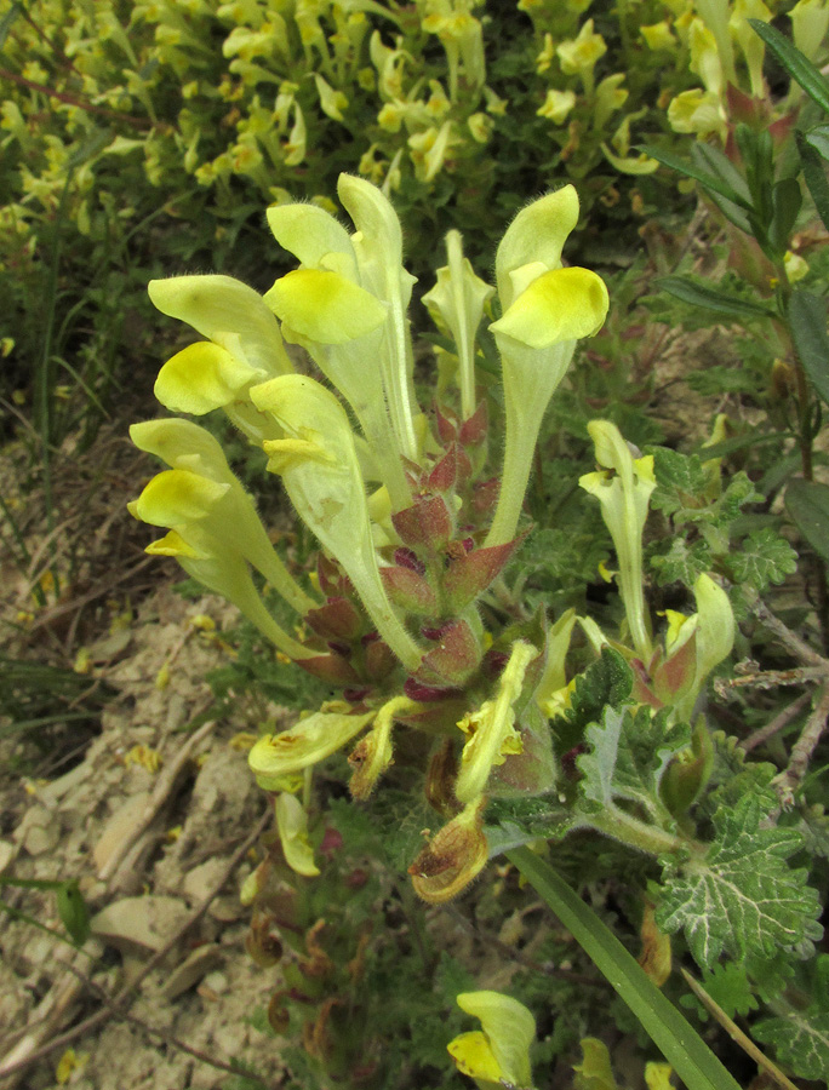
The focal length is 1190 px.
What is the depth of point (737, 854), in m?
0.099
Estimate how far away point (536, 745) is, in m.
0.100
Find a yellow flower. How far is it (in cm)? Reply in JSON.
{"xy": [536, 333], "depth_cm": 9.6}
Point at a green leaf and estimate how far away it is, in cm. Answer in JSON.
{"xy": [712, 298], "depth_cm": 13.4}
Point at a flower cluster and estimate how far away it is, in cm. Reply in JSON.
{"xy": [404, 508], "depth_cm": 11.1}
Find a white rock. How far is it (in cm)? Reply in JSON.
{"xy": [139, 922], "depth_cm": 19.7}
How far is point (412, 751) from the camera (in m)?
0.119
